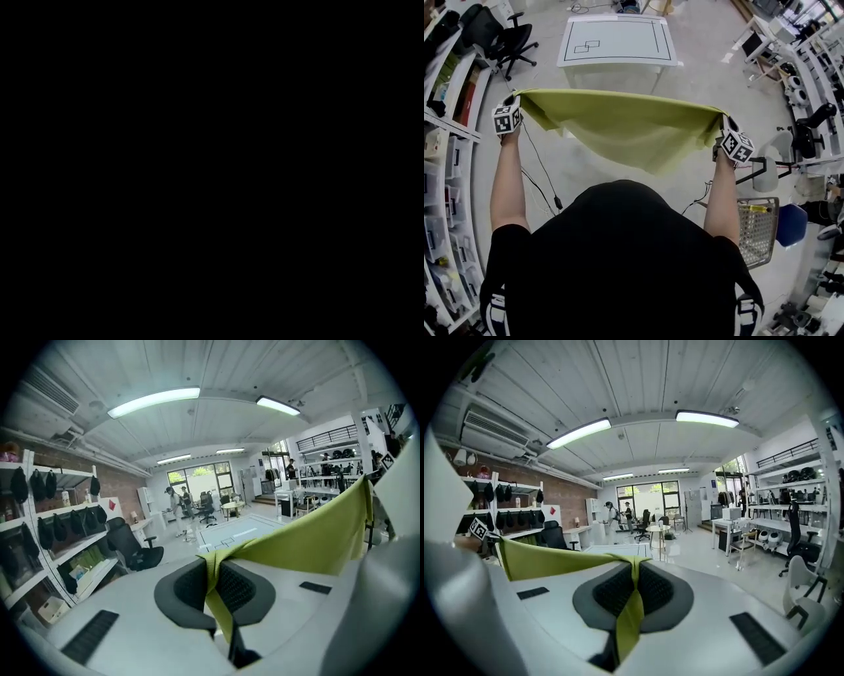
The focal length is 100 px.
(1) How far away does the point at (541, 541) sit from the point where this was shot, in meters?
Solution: 2.12 m
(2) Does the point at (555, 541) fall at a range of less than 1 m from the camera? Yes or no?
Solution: no
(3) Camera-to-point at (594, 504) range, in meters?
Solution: 6.52 m
